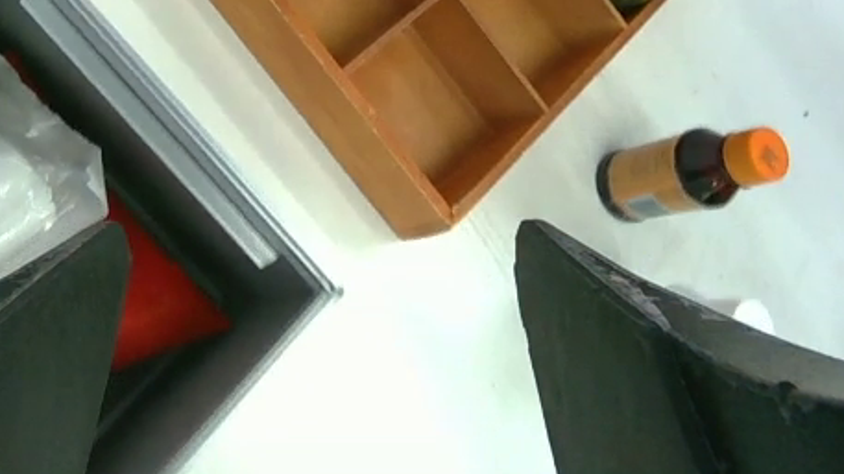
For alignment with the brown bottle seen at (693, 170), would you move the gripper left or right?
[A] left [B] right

B

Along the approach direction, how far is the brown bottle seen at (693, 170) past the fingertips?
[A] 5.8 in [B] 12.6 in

A

